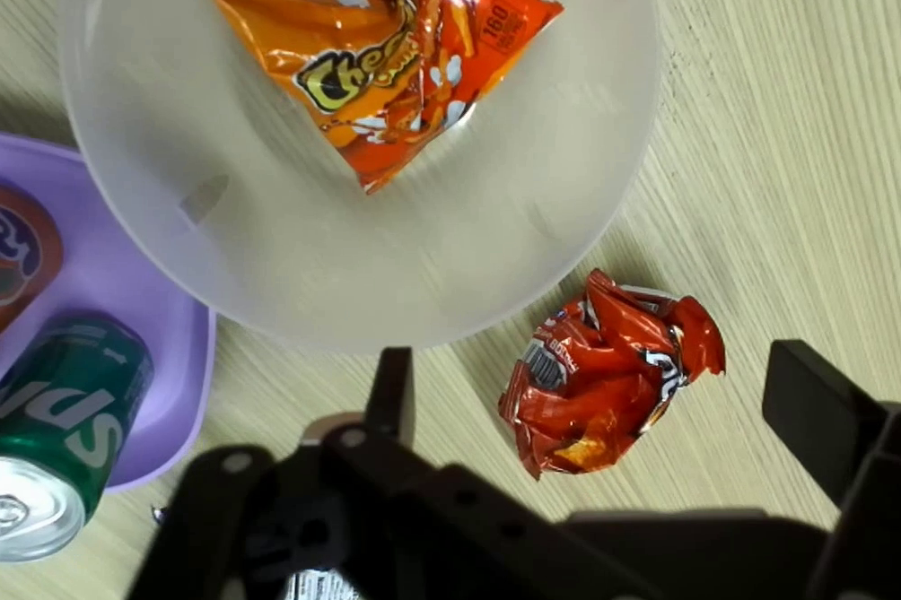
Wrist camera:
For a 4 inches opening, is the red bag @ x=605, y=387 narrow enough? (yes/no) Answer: Yes
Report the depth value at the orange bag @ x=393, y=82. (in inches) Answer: 10.1 inches
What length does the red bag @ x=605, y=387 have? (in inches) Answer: 4.6 inches
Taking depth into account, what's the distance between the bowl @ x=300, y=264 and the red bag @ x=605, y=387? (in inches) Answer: 6.4 inches
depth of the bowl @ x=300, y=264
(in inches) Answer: 11.3 inches
